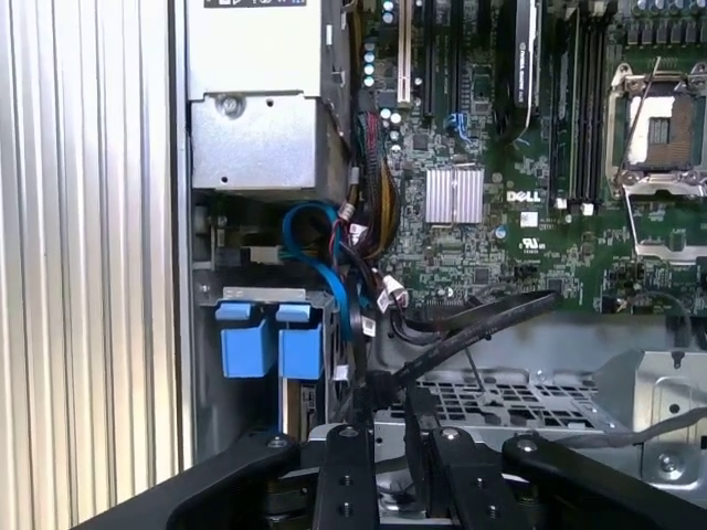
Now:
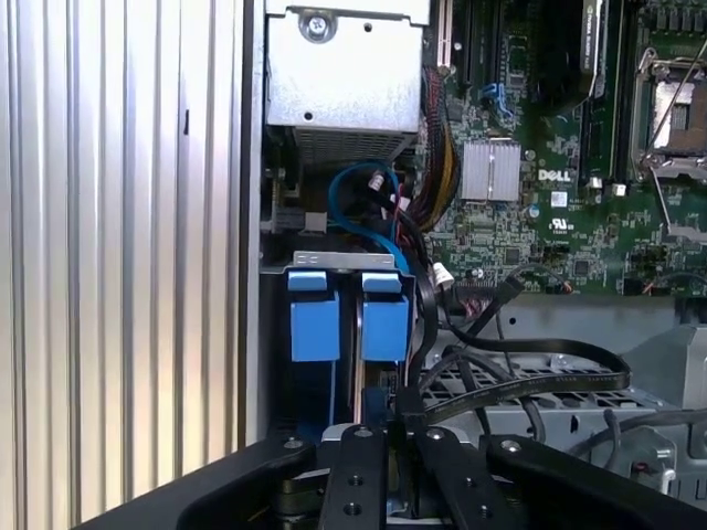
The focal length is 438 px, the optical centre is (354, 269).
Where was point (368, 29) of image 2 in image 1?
[270, 104]
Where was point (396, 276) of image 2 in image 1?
[306, 307]
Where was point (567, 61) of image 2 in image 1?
[508, 93]
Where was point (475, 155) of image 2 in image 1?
[437, 181]
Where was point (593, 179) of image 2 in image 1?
[558, 200]
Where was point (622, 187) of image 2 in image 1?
[590, 206]
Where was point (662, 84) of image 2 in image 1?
[637, 99]
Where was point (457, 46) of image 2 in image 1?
[418, 81]
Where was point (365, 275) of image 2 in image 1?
[281, 306]
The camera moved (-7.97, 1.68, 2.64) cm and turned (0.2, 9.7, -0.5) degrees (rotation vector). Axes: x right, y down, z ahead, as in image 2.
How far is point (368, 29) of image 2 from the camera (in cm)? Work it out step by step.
In image 1: (270, 104)
Lens distortion: small
Without the rotation = (270, 104) rotated by (-0.2, -9.7, 0.5) degrees = (191, 97)
Disparity in x = 191 − 368 = -177 px
Pixels from centre = 191 − 354 = -163 px
Depth = (focal length × move right − pixels from centre × move ahead) ÷ disparity = (438 × (-7.97) − (-163) × 2.64) ÷ (-177) = (-3490.86 − (-430.32)) ÷ (-177) = -3060.54 ÷ (-177) = 17.3 cm
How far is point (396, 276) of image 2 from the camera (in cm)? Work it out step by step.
In image 1: (306, 307)
Lens distortion: small
Without the rotation = (306, 307) rotated by (-0.2, -9.7, 0.5) degrees = (228, 309)
Disparity in x = 228 − 396 = -168 px
Pixels from centre = 228 − 354 = -126 px
Depth = (focal length × move right − pixels from centre × move ahead) ÷ disparity = (438 × (-7.97) − (-126) × 2.64) ÷ (-168) = (-3490.86 − (-332.64)) ÷ (-168) = -3158.22 ÷ (-168) = 18.8 cm
